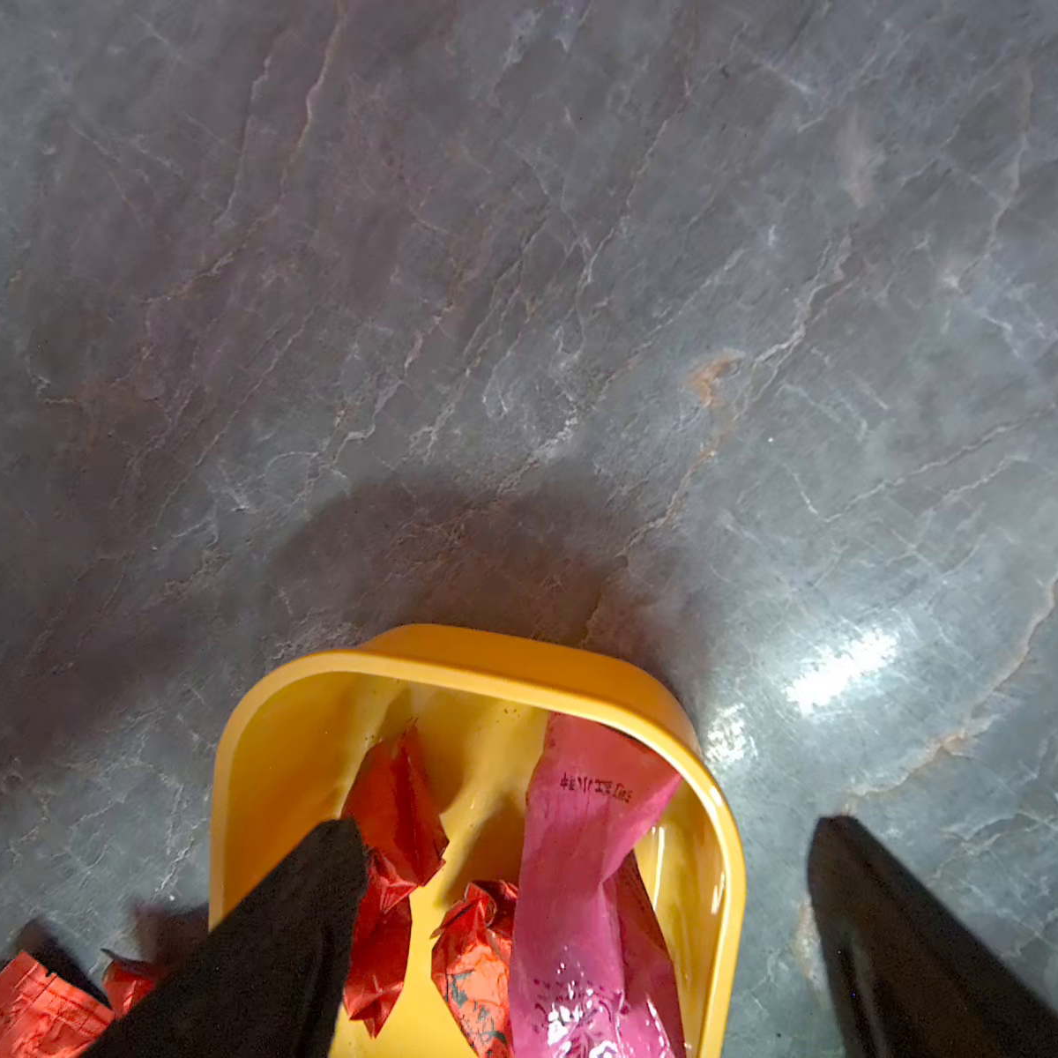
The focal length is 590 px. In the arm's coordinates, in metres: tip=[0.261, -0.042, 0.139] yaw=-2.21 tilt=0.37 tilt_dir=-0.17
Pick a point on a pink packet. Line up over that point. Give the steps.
Pink packet: pixel (590, 957)
Spot straight below the gripper: (642, 616)
Error right in the picture ~ -0.009 m
Error up in the picture ~ -0.082 m
Picture right, in the arm's axes = (cos(yaw), sin(yaw)) = (cos(-2.21), sin(-2.21)) = (-0.597, -0.803)
Picture up, in the arm's axes = (-sin(yaw), cos(yaw)) = (0.803, -0.597)
Move = error right * picture right + error up * picture up = -0.009 * (-0.597, -0.803) + (-0.082) * (0.803, -0.597) = (-0.060, 0.056) m
Target = tip + move = (0.261, -0.042) + (-0.060, 0.056) = (0.201, 0.014) m
Length of the move = sqrt((-0.060)**2 + 0.056**2) = 0.082 m
Lined up before the move (within 0.02 m)? 0.082 >= 0.02, so no
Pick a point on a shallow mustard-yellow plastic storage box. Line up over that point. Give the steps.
Shallow mustard-yellow plastic storage box: pixel (478, 685)
Spot straight below the gripper: (642, 616)
Error right in the picture ~ -0.041 m
Error up in the picture ~ -0.003 m
Picture right, in the arm's axes = (cos(yaw), sin(yaw)) = (cos(-2.21), sin(-2.21)) = (-0.597, -0.803)
Picture up, in the arm's axes = (-sin(yaw), cos(yaw)) = (0.803, -0.597)
Move = error right * picture right + error up * picture up = -0.041 * (-0.597, -0.803) + (-0.003) * (0.803, -0.597) = (0.022, 0.035) m
Target = tip + move = (0.261, -0.042) + (0.022, 0.035) = (0.283, -0.007) m
Length of the move = sqrt(0.022**2 + 0.035**2) = 0.041 m
Lined up before the move (within 0.02 m)? 0.041 >= 0.02, so no
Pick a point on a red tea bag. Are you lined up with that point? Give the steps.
Red tea bag: pixel (390, 802)
Spot straight below the gripper: (642, 616)
Error right in the picture ~ -0.087 m
Error up in the picture ~ -0.059 m
Picture right, in the arm's axes = (cos(yaw), sin(yaw)) = (cos(-2.21), sin(-2.21)) = (-0.597, -0.803)
Picture up, in the arm's axes = (-sin(yaw), cos(yaw)) = (0.803, -0.597)
Move = error right * picture right + error up * picture up = -0.087 * (-0.597, -0.803) + (-0.059) * (0.803, -0.597) = (0.005, 0.105) m
Target = tip + move = (0.261, -0.042) + (0.005, 0.105) = (0.266, 0.063) m
Length of the move = sqrt(0.005**2 + 0.105**2) = 0.105 m
Lined up (within 0.02 m)? 0.105 >= 0.02, so no
